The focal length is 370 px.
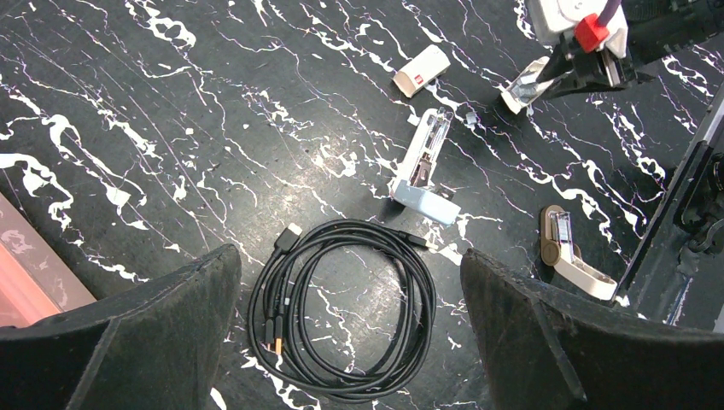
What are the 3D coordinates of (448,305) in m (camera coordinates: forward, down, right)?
(0.358, 0.094, 0.091)

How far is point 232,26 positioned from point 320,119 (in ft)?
0.400

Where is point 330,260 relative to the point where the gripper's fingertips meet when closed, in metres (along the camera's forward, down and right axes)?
(0.188, 0.029, -0.020)

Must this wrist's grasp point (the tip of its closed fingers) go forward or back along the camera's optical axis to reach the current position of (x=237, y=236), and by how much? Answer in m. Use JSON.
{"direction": "forward", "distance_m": 0.172}

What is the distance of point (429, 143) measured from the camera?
1.208 ft

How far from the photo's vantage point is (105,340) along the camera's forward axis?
6.9cm

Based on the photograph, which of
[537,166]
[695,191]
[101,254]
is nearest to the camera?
[101,254]

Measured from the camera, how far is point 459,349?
352 millimetres

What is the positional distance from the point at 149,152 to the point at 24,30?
145 millimetres

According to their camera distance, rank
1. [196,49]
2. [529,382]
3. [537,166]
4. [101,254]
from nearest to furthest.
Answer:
[529,382], [101,254], [196,49], [537,166]

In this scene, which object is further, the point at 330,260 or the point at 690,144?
the point at 690,144

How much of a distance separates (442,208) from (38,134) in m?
0.327

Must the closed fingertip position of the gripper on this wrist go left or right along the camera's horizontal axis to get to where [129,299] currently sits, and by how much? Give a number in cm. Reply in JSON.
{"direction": "left", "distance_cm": 5.2}

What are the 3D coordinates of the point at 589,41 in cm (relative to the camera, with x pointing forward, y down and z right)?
(23.6, -10.8, 15.2)

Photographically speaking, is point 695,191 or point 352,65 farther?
point 695,191

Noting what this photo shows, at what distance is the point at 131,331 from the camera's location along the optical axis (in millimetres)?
77

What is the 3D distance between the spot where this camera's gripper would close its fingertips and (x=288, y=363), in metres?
0.204

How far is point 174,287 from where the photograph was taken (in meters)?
0.097

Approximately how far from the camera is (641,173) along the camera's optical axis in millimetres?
444

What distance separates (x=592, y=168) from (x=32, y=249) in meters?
0.549

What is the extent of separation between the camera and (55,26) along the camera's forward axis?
31.5cm

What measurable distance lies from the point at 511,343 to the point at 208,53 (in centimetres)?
35.2

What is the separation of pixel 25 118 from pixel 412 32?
0.366 metres

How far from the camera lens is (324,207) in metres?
0.344

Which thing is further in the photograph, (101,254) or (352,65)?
(352,65)

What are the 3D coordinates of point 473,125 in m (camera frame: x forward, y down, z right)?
(0.398, -0.090, 0.128)

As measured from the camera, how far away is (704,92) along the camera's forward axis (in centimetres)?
49.4
